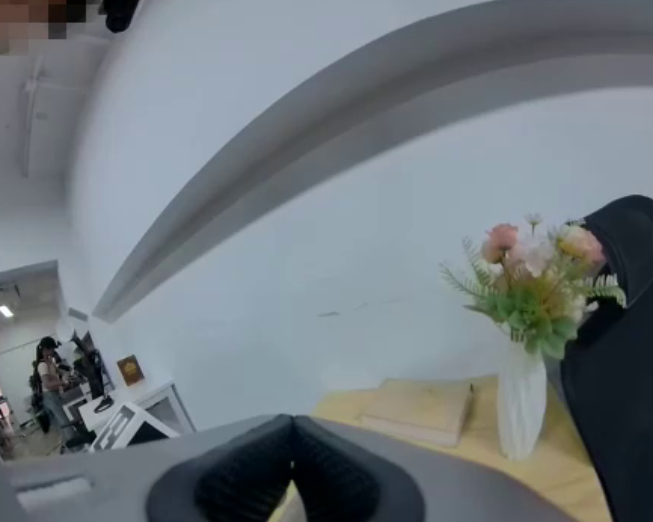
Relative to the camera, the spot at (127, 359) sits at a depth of 138.3 cm.
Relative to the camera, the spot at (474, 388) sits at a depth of 46.1 cm.
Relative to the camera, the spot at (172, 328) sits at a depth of 105.1 cm.
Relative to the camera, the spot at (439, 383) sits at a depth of 47.1 cm.
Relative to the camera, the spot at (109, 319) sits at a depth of 165.0 cm.
